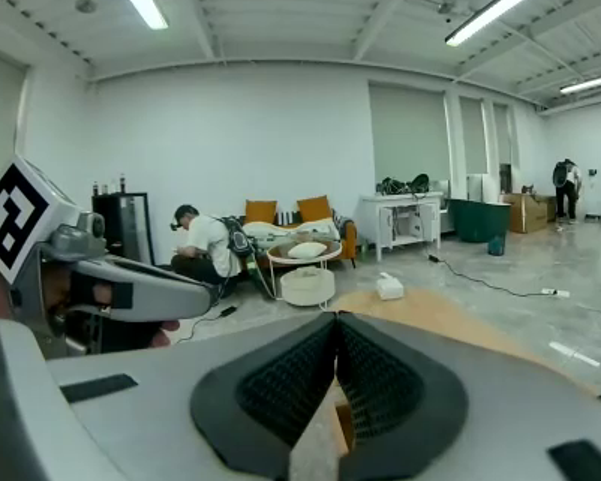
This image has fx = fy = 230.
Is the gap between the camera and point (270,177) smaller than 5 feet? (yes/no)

no

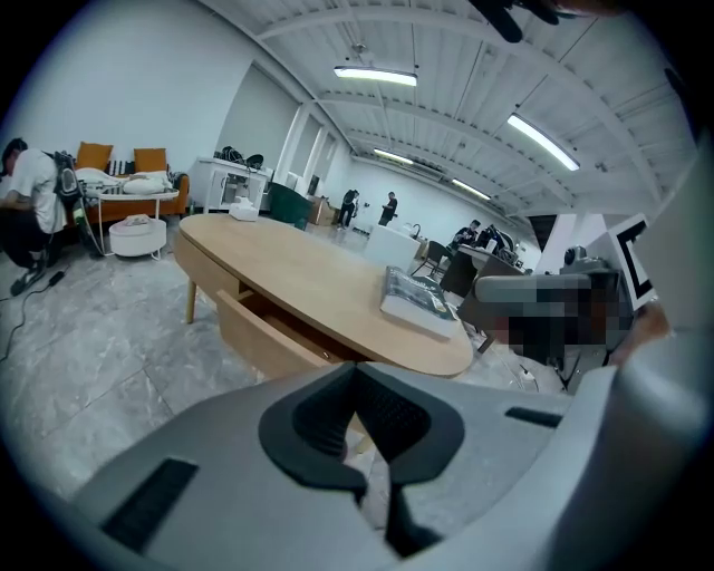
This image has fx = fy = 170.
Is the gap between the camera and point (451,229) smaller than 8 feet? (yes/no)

no

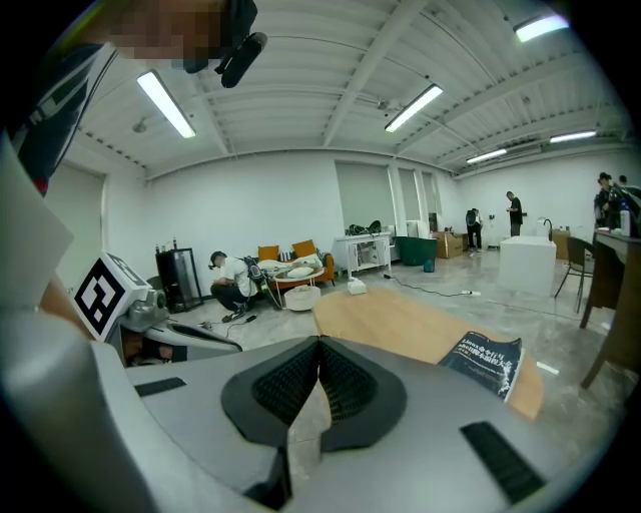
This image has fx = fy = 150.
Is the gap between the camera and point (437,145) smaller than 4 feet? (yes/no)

no

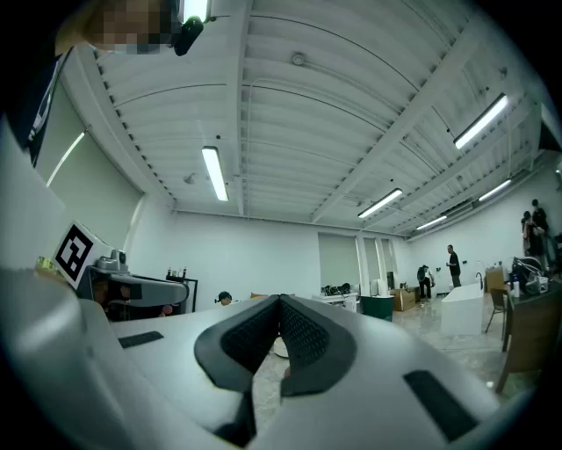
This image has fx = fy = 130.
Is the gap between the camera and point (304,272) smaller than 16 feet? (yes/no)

yes

